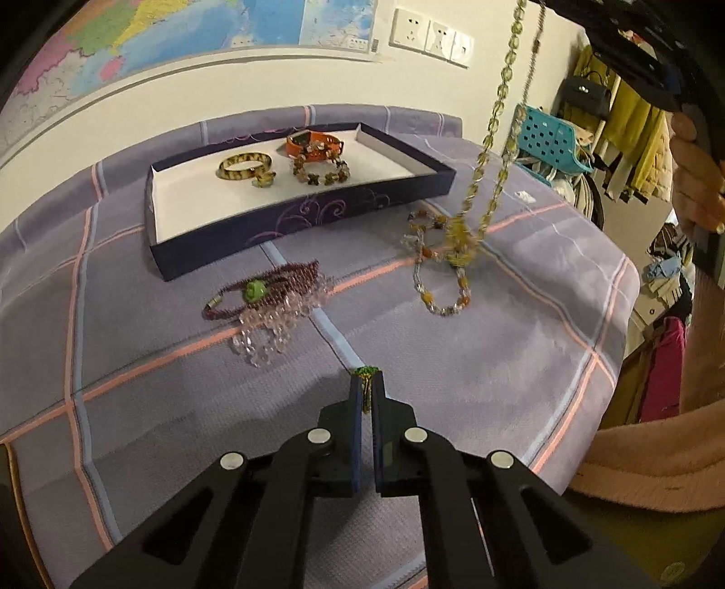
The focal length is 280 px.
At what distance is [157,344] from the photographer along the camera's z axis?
12.9 centimetres

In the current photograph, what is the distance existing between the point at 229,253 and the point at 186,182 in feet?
0.503

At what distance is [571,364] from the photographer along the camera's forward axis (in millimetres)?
163

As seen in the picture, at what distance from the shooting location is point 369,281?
185mm

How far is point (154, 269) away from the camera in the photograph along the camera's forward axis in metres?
0.161

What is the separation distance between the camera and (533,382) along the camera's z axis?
15.0cm

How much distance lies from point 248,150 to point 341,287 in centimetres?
24.7

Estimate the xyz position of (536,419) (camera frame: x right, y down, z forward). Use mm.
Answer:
(103, 63, 133)

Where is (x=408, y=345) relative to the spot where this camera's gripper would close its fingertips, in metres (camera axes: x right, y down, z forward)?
(0.027, -0.016, 0.027)

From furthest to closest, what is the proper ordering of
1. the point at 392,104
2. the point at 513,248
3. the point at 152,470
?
the point at 392,104, the point at 513,248, the point at 152,470

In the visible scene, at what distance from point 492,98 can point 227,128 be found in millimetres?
717

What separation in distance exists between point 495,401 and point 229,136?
0.442m

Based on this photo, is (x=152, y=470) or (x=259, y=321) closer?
(x=152, y=470)

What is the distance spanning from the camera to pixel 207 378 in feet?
0.409

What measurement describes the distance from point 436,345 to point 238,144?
0.319 metres

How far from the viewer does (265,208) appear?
6.74 inches

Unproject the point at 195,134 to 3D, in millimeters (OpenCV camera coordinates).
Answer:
(-235, -250, 277)

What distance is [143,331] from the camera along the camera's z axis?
0.131 metres

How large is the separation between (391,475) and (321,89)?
1.685ft

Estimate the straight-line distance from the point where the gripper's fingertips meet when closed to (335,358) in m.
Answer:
0.023

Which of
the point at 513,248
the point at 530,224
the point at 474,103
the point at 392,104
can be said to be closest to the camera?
the point at 513,248

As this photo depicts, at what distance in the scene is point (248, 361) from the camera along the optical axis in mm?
135

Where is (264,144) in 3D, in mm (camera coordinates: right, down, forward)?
(-125, -213, 290)

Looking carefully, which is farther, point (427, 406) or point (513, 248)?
point (513, 248)

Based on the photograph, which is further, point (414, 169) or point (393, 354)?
point (414, 169)

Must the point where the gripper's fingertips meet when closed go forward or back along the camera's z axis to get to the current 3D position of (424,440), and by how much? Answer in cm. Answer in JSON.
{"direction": "back", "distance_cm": 5.7}

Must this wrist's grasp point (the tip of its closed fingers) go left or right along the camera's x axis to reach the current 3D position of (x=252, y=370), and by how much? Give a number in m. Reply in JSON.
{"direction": "left", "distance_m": 0.057}
